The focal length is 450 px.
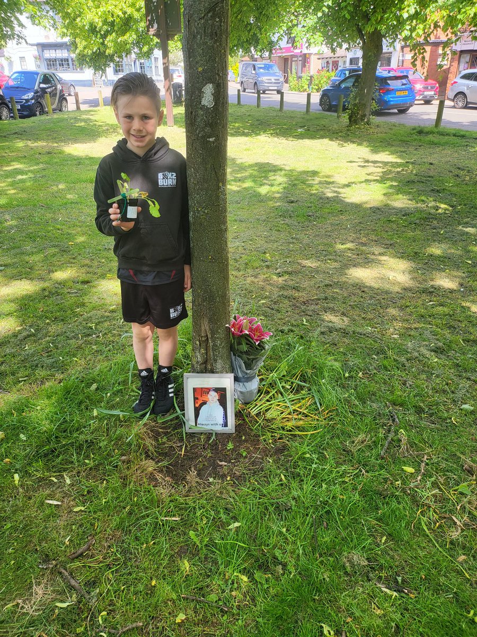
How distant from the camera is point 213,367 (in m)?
2.65

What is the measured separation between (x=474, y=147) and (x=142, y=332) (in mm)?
10914

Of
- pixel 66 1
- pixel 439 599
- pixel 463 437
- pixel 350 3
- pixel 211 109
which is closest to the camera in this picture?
pixel 439 599

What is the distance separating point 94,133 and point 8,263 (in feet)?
33.1

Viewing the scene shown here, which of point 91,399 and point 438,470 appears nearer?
point 438,470

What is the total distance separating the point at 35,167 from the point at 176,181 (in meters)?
8.23

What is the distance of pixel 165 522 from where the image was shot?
2123mm

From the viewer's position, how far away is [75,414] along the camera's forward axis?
273 centimetres

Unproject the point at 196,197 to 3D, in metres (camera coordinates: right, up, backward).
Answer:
(-0.22, 0.62, -2.32)

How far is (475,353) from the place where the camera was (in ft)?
11.0

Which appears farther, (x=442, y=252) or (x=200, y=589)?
(x=442, y=252)

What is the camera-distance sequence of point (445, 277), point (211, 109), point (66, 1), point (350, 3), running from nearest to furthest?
point (211, 109) < point (445, 277) < point (350, 3) < point (66, 1)

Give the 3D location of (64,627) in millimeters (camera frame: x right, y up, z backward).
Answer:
(-670, -1190, -1732)

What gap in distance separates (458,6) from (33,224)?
26.5ft

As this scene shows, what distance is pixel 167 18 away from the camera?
11.4 meters

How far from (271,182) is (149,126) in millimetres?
6271

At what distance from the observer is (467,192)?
7238 millimetres

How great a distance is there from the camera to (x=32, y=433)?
8.52ft

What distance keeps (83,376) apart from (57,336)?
27.4 inches

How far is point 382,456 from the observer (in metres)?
2.49

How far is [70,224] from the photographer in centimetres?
608

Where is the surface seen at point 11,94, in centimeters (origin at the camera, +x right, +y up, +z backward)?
(-880, 870, -1744)

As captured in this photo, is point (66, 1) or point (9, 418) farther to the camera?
point (66, 1)
